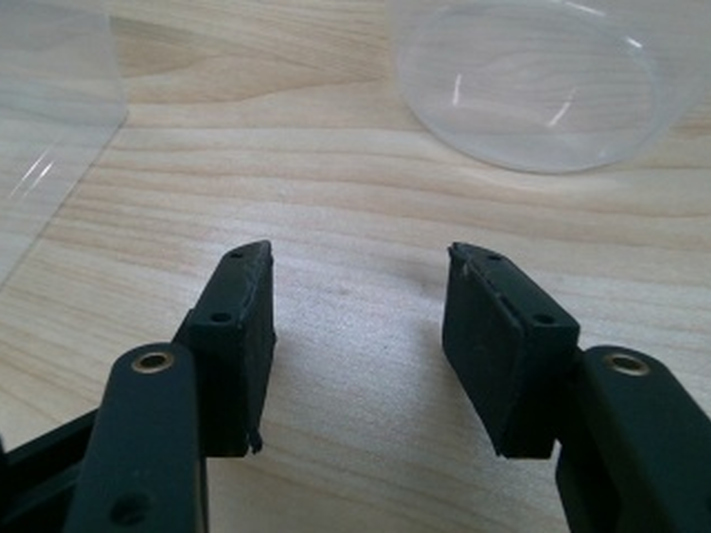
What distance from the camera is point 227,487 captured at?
97mm

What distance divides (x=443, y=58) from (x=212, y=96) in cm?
7.9

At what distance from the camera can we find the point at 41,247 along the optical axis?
0.405 ft

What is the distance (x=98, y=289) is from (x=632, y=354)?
114 millimetres

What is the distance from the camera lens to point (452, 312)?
0.09 metres

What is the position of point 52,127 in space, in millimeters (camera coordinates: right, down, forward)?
(-96, -44, 145)

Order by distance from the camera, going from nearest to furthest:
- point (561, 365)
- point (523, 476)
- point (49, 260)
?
point (561, 365) → point (523, 476) → point (49, 260)

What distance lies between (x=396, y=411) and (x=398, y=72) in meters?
0.11

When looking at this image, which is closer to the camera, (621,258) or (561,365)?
(561,365)

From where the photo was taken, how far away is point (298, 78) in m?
0.16

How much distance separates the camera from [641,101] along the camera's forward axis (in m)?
0.16

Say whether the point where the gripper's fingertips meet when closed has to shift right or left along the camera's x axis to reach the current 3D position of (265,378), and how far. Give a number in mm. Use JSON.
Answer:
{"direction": "left", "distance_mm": 17}

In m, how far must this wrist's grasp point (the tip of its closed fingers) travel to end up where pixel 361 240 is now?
0.02

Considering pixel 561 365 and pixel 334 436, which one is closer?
pixel 561 365

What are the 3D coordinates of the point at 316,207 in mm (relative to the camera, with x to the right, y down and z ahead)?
(-11, -16, 133)

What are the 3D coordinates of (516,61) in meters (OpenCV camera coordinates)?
(0.054, -0.070, 0.167)

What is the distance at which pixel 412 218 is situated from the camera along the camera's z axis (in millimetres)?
133

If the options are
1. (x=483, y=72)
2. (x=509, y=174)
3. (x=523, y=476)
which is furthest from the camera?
(x=483, y=72)

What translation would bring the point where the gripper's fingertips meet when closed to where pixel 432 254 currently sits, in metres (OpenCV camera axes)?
(0.019, -0.010, 0.014)

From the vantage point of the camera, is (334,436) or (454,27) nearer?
(334,436)

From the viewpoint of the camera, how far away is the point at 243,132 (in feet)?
0.48

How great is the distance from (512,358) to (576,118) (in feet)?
0.37

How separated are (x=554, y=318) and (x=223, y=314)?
0.05 metres

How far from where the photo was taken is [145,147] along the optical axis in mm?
142

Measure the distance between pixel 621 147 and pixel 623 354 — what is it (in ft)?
0.34

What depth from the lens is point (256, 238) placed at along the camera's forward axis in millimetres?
127

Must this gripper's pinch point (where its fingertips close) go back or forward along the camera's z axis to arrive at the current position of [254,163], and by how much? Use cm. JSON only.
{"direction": "forward", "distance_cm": 2.8}
